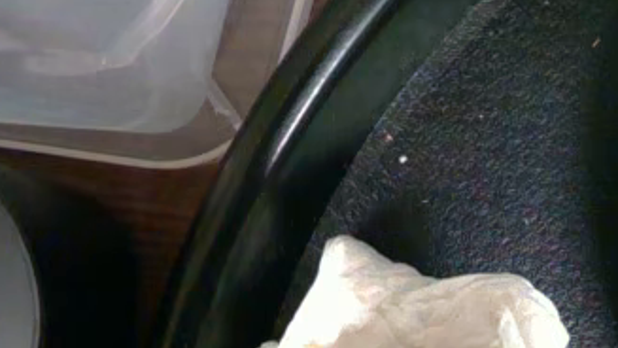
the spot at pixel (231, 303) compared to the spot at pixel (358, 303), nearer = spot at pixel (358, 303)
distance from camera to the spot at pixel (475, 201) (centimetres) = 11.6
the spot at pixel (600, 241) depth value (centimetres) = 11.1
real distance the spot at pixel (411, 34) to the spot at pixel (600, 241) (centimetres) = 5.3
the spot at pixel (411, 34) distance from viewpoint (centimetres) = 11.4
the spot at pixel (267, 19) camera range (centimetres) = 12.3
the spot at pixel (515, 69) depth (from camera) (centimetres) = 11.6
